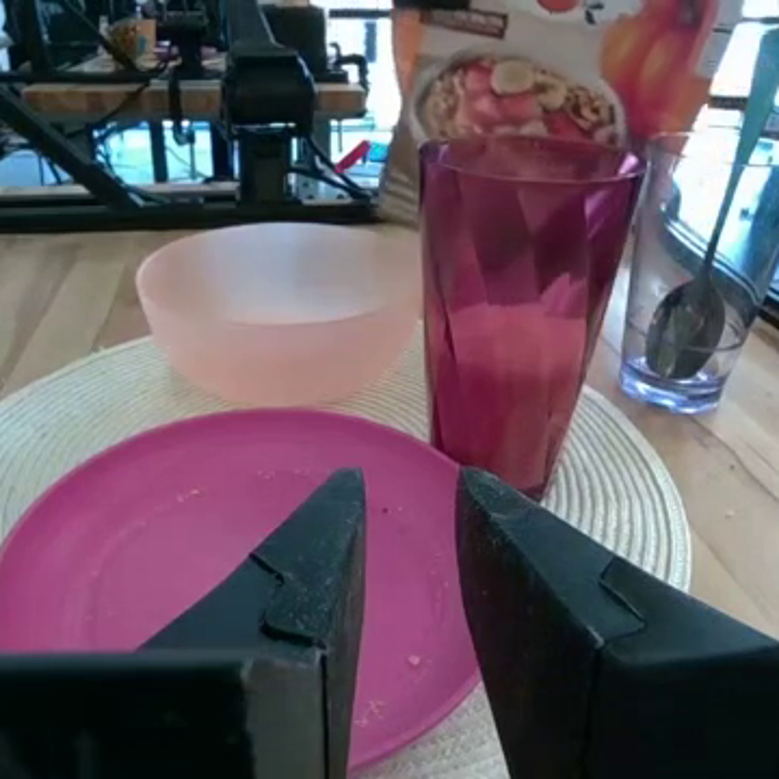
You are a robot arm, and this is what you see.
Operator: Which direction and how far sideways to align the fingertips with the big round white placemat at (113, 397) in cm? A rough figure will do. Use signs: + is right.
Robot: -16
Operator: How far forward until the jaws are level with the magenta plate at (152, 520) in cm? A rough figure will do.
Robot: 18
Operator: How far does the spoon sit to either side of the jaws in cm? A rough figure will do. Positive means right.
Robot: 17
